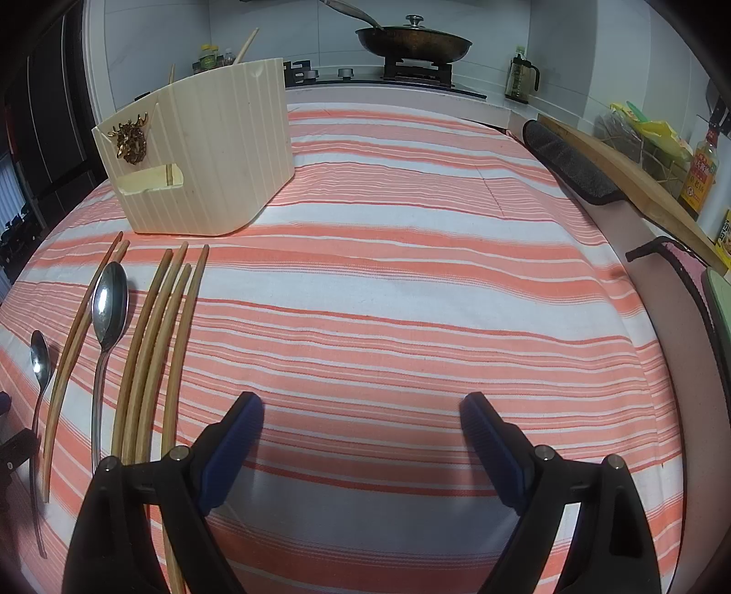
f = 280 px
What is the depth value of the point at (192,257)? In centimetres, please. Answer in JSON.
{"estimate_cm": 17.3}
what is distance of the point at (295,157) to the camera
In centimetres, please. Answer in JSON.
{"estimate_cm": 27.3}
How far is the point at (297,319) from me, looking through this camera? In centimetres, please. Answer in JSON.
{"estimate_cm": 14.0}
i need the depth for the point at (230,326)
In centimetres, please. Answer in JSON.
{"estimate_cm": 13.8}
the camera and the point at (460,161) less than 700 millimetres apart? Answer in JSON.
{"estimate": true}
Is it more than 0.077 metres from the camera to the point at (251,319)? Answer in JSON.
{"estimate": true}
